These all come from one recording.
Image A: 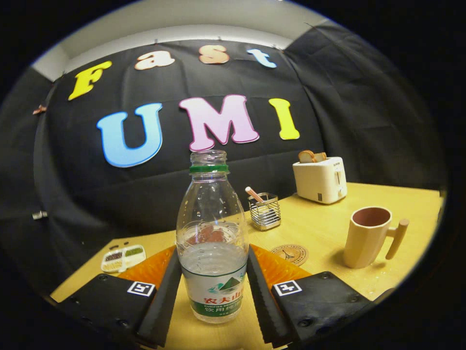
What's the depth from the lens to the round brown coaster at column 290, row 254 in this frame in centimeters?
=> 26.7 cm
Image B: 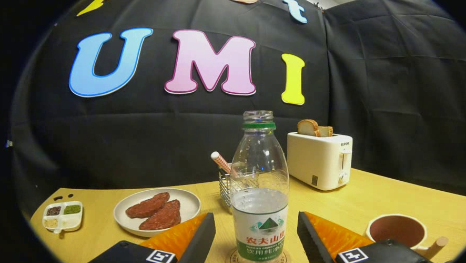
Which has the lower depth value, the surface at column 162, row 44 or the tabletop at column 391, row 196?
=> the tabletop at column 391, row 196
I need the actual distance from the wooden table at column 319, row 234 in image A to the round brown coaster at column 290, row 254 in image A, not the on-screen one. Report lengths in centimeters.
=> 10.9 cm
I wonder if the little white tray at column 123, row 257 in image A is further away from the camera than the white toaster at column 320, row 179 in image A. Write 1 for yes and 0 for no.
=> 0
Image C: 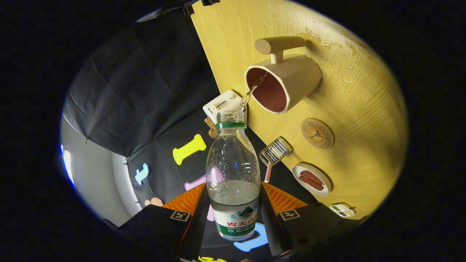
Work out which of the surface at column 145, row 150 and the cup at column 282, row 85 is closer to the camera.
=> the cup at column 282, row 85
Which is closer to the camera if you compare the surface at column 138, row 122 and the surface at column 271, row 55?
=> the surface at column 271, row 55
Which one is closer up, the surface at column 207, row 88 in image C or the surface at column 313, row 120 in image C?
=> the surface at column 313, row 120 in image C
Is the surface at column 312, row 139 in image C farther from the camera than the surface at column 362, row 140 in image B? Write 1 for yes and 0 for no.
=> 0
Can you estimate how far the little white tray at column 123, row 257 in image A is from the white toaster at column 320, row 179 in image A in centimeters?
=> 67.8 cm
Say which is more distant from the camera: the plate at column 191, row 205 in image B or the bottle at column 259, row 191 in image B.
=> the plate
